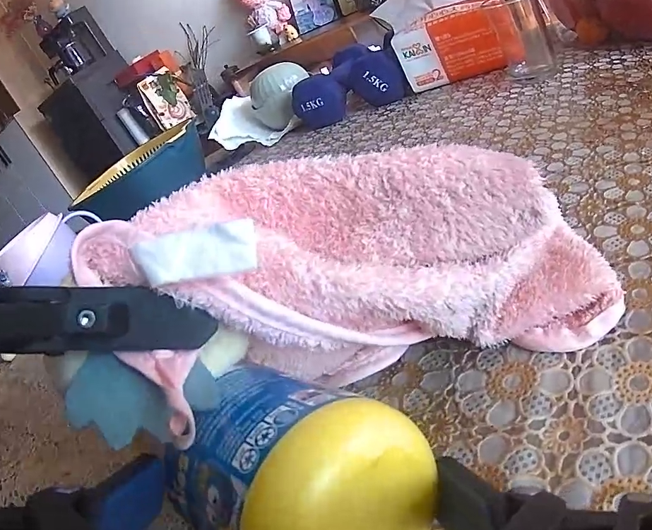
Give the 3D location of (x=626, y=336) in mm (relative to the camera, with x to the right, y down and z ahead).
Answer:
(111, 23, 171)

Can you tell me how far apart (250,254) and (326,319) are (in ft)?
0.11

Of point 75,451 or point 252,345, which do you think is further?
point 75,451

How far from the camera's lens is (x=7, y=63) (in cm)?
264.1

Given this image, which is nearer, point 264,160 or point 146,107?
point 264,160

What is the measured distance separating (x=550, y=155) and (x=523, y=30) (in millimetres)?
179

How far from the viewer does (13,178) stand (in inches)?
122.49

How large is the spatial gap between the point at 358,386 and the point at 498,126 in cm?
25.6

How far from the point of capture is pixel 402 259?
163 millimetres

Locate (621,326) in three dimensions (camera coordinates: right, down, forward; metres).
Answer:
(0.112, 0.020, 0.175)

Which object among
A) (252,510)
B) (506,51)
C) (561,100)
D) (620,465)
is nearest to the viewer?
(252,510)

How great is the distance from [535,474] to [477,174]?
9.6 centimetres

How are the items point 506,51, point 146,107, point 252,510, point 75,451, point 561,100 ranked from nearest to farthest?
point 252,510
point 75,451
point 561,100
point 506,51
point 146,107

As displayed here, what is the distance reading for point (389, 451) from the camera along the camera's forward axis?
10.9cm

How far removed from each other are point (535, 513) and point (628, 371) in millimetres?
104

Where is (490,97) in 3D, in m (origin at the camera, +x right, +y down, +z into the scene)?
(0.147, -0.154, 0.442)

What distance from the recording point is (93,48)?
2.50 meters

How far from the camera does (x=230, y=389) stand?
0.450ft

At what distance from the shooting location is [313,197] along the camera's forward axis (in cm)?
16.5

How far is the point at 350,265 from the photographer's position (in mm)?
161

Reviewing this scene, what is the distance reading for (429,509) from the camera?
0.11m

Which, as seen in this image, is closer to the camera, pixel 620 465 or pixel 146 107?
pixel 620 465

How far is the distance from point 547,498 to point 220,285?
99mm
